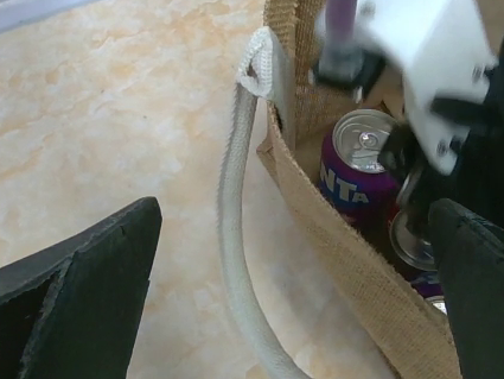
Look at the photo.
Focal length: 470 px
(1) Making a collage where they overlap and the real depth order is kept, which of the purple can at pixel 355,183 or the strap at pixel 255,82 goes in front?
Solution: the strap
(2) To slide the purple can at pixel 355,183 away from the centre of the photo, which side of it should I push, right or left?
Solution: left
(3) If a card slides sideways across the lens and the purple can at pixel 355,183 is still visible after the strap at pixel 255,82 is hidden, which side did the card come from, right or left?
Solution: left
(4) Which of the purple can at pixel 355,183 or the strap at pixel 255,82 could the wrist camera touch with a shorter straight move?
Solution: the strap
